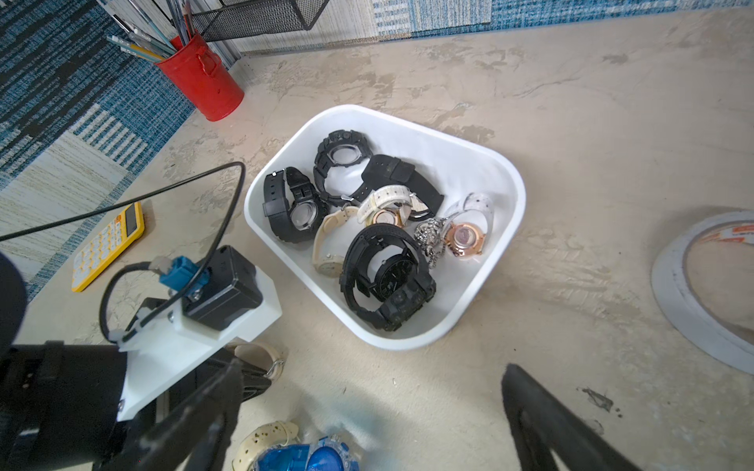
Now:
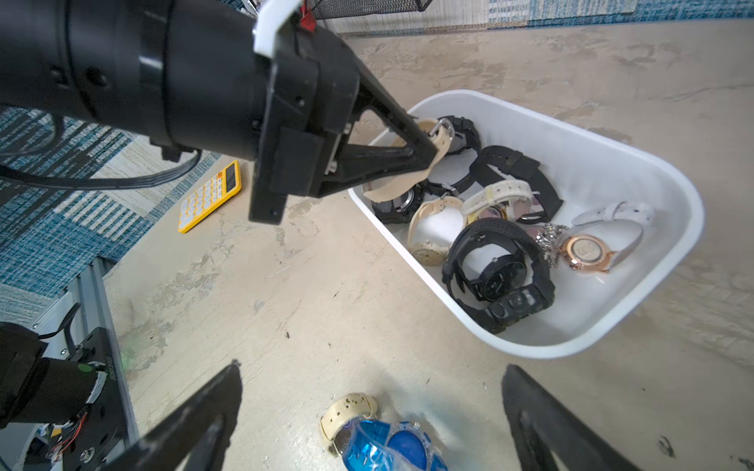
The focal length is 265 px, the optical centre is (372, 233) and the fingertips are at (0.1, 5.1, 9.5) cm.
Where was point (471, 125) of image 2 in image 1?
[360, 137]
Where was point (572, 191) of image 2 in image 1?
[450, 185]
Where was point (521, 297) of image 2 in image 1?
[402, 294]
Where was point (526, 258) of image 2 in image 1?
[415, 254]
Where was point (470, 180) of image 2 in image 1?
[366, 188]
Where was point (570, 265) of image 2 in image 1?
[454, 252]
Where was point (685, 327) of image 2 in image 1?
[540, 288]
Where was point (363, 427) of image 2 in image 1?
[276, 457]
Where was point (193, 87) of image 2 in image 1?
out of view
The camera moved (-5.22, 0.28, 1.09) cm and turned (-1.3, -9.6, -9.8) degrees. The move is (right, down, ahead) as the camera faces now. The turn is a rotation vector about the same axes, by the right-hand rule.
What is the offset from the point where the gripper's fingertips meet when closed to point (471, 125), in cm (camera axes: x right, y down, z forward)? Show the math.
In image 1: (360, 137)
Lens distortion: small
With the camera's turn undone = (360, 137) rotated by (1.3, 9.6, 9.8) degrees = (422, 132)
Shift in x = 422 - 471 = -49 px
Pixels from centre = 422 - 372 = 50 px
Depth = (focal length * move right - pixels from centre * move ahead) / shift = (265 * (-5.22) - 50 * 1.09) / (-49) = (-1383.3 - 54.5) / (-49) = -1437.8 / (-49) = 29.3 cm
Right of the camera ≈ 10.9 cm
Down from the camera ≈ -11.1 cm
Offset = (right, down, depth) - fingertips = (10.9, -11.1, 29.3) - (0.1, 5.1, 9.5) = (10.8, -16.2, 19.8) cm
Between the fingers? no
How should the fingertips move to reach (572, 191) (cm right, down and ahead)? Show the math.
In image 1: (450, 185)
Lens distortion: small
With the camera's turn undone = (450, 185) rotated by (1.3, 9.6, 9.8) degrees = (510, 194)
Shift in x = 510 - 572 = -62 px
Pixels from centre = 510 - 372 = 138 px
Depth = (focal length * move right - pixels from centre * move ahead) / shift = (265 * (-5.22) - 138 * 1.09) / (-62) = (-1383.3 - 150.42) / (-62) = -1533.72 / (-62) = 24.7 cm
Right of the camera ≈ 18.7 cm
Down from the camera ≈ -3.7 cm
Offset = (right, down, depth) - fingertips = (18.7, -3.7, 24.7) - (0.1, 5.1, 9.5) = (18.6, -8.8, 15.2) cm
Between the fingers? no
